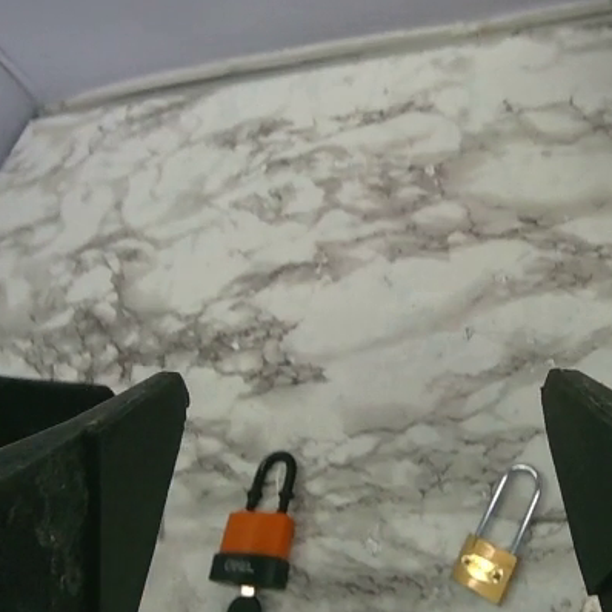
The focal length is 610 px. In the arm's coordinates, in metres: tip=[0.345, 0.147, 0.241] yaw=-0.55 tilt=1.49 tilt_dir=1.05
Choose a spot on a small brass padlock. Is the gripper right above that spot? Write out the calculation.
Small brass padlock: pixel (483, 566)
Spot straight below the gripper: (530, 557)
Error right in the picture ~ -0.023 m
Error up in the picture ~ -0.004 m
Picture right, in the arm's axes = (cos(yaw), sin(yaw)) = (cos(-0.55), sin(-0.55)) = (0.853, -0.523)
Picture up, in the arm's axes = (-sin(yaw), cos(yaw)) = (0.523, 0.853)
Move = error right * picture right + error up * picture up = -0.023 * (0.853, -0.523) + (-0.004) * (0.523, 0.853) = (-0.022, 0.009) m
New position = tip + move = (0.345, 0.147) + (-0.022, 0.009) = (0.323, 0.156) m
Length of the move = sqrt((-0.022)**2 + 0.009**2) = 0.024 m
Lined up (within 0.02 m)? 0.024 >= 0.02, so no
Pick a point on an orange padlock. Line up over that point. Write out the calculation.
Orange padlock: pixel (257, 538)
Spot straight below the gripper: (530, 557)
Error right in the picture ~ -0.155 m
Error up in the picture ~ 0.021 m
Picture right, in the arm's axes = (cos(yaw), sin(yaw)) = (cos(-0.55), sin(-0.55)) = (0.853, -0.523)
Picture up, in the arm's axes = (-sin(yaw), cos(yaw)) = (0.523, 0.853)
Move = error right * picture right + error up * picture up = -0.155 * (0.853, -0.523) + 0.021 * (0.523, 0.853) = (-0.121, 0.099) m
New position = tip + move = (0.345, 0.147) + (-0.121, 0.099) = (0.224, 0.246) m
Length of the move = sqrt((-0.121)**2 + 0.099**2) = 0.156 m
Lined up before moving (within 0.02 m)? 0.156 >= 0.02, so no
